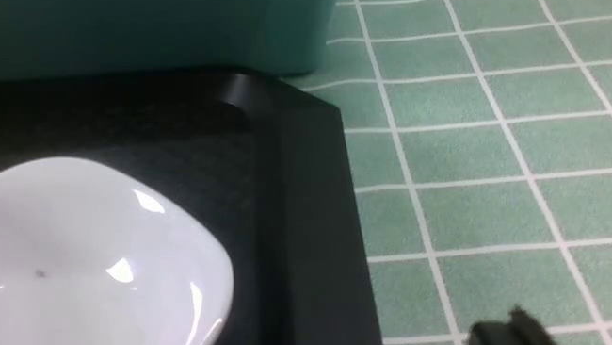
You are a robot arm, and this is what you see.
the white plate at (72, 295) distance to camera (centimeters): 30.7
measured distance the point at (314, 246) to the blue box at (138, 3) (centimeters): 15.8
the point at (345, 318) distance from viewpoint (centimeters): 26.1
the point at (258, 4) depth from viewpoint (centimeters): 38.7
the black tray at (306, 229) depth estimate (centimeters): 29.3
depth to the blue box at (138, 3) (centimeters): 38.0
